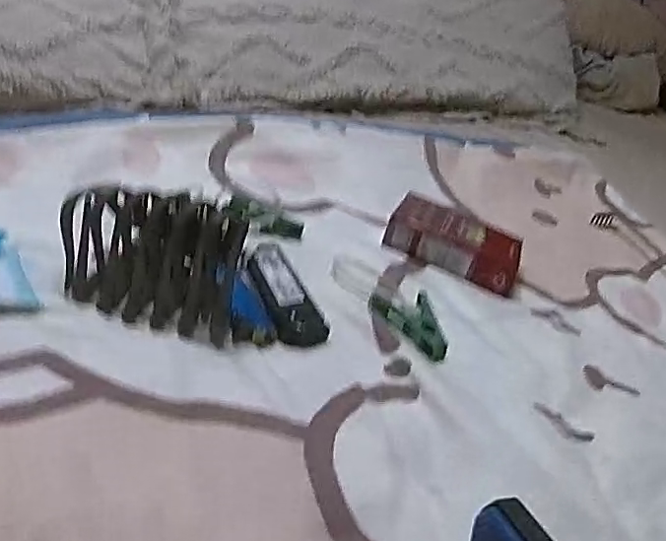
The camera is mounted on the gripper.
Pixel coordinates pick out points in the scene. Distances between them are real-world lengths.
The vector from point <566, 525> to point <318, 453> has a length of 4.2 inches.
Point <566, 525> appears at a camera distance of 8.6 inches.
The estimated depth of point <318, 453> from the camera is 9.0 inches.
In this image, the depth of point <435, 371> is roughly 11.4 inches.
In this photo, of point <238, 103> and point <89, 406>, the one closer to the camera is point <89, 406>.
